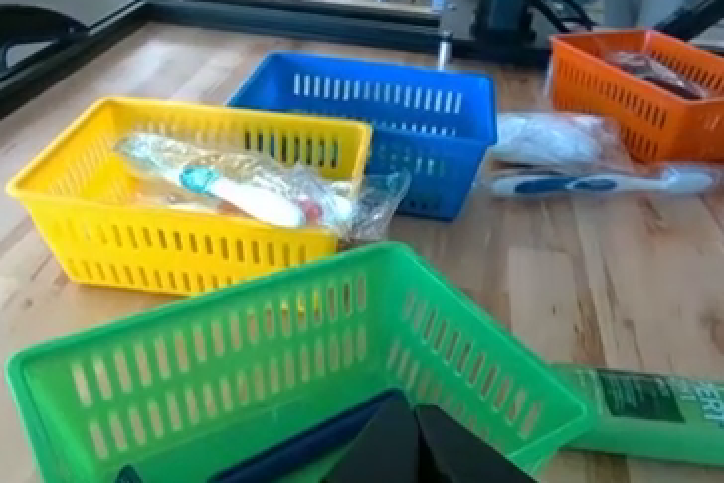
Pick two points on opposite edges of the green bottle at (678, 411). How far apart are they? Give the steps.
Physical size ≈ 3.3 cm
Edges: (673, 459), (683, 378)
Size in pixels = √((683 - 673)² + (459 - 378)²) = 82 px
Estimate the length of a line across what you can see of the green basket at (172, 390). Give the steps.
Physical size ≈ 15.3 cm
Edges: (36, 453), (518, 342)
Size in pixels = √((518 - 36)² + (453 - 342)²) = 495 px
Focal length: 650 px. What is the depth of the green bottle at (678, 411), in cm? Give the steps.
Depth = focal length · physical size / size in pixels = 650 · 3.3 / 82 = 26.2 cm
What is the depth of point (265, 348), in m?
0.250
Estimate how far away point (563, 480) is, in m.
0.251
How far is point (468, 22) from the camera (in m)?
0.658
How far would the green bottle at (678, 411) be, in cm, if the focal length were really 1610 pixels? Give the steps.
Depth = focal length · physical size / size in pixels = 1610 · 3.3 / 82 = 64.8 cm
